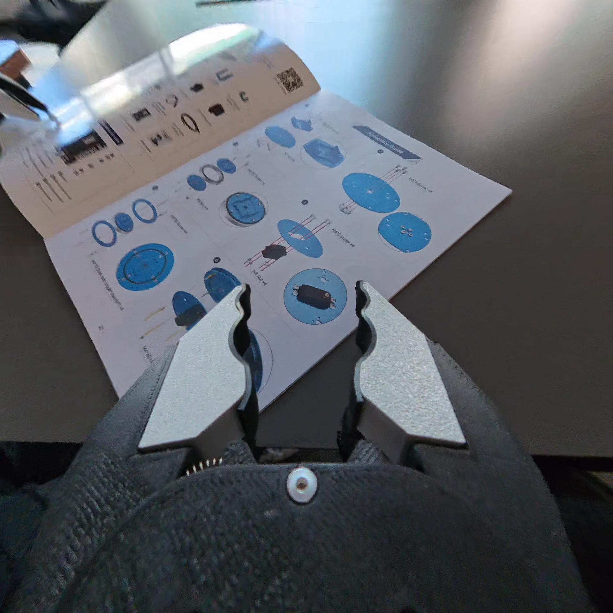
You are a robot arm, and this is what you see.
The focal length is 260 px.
For my depth test, please say which of the surface at (274, 223) and the surface at (309, 417) is the farther object.
a. the surface at (274, 223)
b. the surface at (309, 417)
a.
distance from camera to the surface at (87, 239)?
a. 16.2 in
b. 3.6 in
c. 7.6 in
c.
Okay, the surface at (165, 282) versus the surface at (23, 166): which one's closer to the camera?
a. the surface at (165, 282)
b. the surface at (23, 166)
a.
Estimate the distance from the camera to the surface at (84, 334).
a. 6.3 in
b. 4.4 in
a.
What's the range from the camera to the surface at (447, 356)?
a. 6.4 in
b. 3.4 in
c. 0.9 in
d. 1.8 in
b.
Taking depth into account, what's the distance between the surface at (309, 417) and the surface at (447, 356)?
a. 3.1 in
b. 1.9 in
c. 0.7 in
d. 1.1 in
a.
